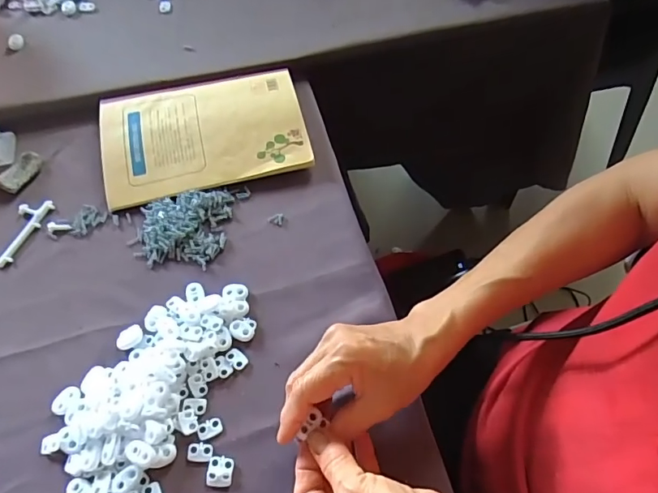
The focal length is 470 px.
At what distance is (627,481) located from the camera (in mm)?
258

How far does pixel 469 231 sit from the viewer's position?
3.543 ft

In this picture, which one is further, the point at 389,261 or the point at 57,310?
the point at 389,261

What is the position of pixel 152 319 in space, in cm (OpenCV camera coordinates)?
(-15.2, 6.3, 41.5)

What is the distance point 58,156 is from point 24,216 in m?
0.08

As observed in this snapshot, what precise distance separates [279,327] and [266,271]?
57 mm

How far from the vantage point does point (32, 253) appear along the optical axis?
46.2cm

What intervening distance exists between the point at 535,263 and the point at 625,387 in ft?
0.34

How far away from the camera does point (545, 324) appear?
44.5 centimetres

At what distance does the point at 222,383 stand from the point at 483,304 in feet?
0.71

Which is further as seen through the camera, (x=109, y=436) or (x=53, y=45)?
(x=53, y=45)

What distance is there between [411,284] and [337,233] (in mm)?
531

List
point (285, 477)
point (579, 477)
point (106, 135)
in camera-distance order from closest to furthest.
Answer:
1. point (579, 477)
2. point (285, 477)
3. point (106, 135)

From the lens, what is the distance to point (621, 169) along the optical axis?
0.36 metres

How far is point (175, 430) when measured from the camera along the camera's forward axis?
0.37 m

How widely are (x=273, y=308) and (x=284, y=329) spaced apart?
22 mm

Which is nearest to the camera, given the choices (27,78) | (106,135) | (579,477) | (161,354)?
(579,477)

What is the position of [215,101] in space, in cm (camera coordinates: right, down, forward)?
(-12.3, -15.8, 52.0)

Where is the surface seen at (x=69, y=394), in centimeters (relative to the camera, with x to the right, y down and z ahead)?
(-20.8, 11.9, 39.0)

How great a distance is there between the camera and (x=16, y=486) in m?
0.36

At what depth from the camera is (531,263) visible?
0.35 m

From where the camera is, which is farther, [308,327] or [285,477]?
[308,327]

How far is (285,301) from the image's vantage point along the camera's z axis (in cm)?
42.4
